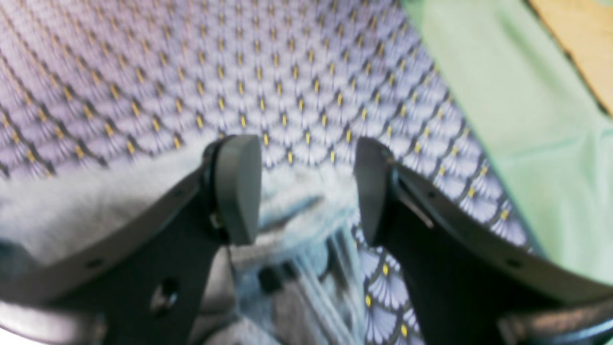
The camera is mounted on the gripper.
### At what distance from the camera does the spot at (580, 263) appear? (in cm) Answer in a sentence.
The depth is 21.6 centimeters.

### Camera-to-spot at (565, 47) range? (in cm) Answer in a sentence.
That's 34.2 centimeters.

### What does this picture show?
Two dark gripper fingers are held over crumpled grey fabric lying on a dark patterned surface, with pale green material to the right.

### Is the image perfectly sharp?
No, it looks somewhat blurry.

### how much behind the spot at (276, 147) is the pale green sheet at (527, 120)
(in cm) Tell me briefly.
Something like 4.7 centimeters.

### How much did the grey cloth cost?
The photo can't tell me that.

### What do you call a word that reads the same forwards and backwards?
It is called a palindrome.

### In the actual world, the spot at (565, 47) is how far from the pale green sheet at (527, 120)? (in cm) Tell me briefly.
approx 16.8 centimeters

